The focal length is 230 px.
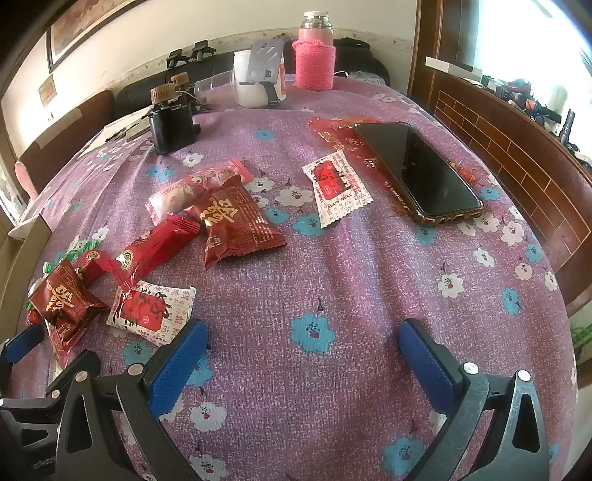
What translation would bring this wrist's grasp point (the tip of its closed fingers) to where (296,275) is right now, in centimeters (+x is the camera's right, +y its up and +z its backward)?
(-0.4, 2.5, -0.1)

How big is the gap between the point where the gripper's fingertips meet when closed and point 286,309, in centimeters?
1.6

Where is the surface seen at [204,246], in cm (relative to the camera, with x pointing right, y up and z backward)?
(-6.5, 0.6, -14.4)

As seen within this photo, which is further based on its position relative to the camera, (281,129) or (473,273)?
(281,129)

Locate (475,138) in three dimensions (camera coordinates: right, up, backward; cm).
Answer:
(67.9, 45.2, -61.2)

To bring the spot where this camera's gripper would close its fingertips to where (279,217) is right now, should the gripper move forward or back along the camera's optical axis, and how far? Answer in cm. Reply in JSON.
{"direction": "forward", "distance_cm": 2.9}

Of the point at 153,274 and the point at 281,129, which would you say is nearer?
the point at 153,274

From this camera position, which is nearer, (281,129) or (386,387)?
(386,387)

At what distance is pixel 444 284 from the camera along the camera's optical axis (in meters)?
0.124

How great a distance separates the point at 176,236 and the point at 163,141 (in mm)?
175

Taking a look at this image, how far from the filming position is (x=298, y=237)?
14.7cm

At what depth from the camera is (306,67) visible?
1.076ft

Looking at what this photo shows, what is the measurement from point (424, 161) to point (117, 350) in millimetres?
292

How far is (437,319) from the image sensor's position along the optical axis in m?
0.110

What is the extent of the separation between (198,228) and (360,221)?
11.2 cm

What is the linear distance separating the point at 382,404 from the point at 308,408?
0.035 metres

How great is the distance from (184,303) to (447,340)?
0.477ft

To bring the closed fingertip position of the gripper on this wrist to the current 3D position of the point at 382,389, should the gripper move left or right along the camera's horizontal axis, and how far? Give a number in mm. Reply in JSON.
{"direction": "right", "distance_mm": 38}

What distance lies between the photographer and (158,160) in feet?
0.731

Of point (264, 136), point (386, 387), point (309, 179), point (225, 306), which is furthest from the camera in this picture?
point (264, 136)

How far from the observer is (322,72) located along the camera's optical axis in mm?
335

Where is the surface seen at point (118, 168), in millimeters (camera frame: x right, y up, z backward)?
(-247, 116, -218)

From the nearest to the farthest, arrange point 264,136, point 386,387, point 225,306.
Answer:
point 386,387 → point 225,306 → point 264,136

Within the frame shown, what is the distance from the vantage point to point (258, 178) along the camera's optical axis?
7.36 inches

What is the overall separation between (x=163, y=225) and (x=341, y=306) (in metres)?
0.127

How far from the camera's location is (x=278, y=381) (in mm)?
96

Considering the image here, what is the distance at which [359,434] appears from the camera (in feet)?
0.256
